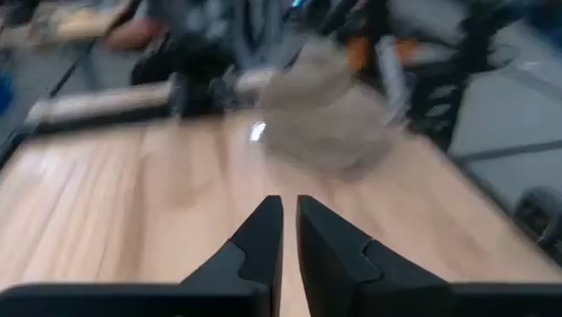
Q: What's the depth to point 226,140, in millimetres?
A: 653 millimetres.
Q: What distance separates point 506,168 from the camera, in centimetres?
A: 185.1 centimetres.
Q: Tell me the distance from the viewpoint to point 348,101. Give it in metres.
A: 0.540 metres.
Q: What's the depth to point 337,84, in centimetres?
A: 53.1 centimetres.
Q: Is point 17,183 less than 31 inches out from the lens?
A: Yep.
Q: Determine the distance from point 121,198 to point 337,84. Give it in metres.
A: 0.364 metres.
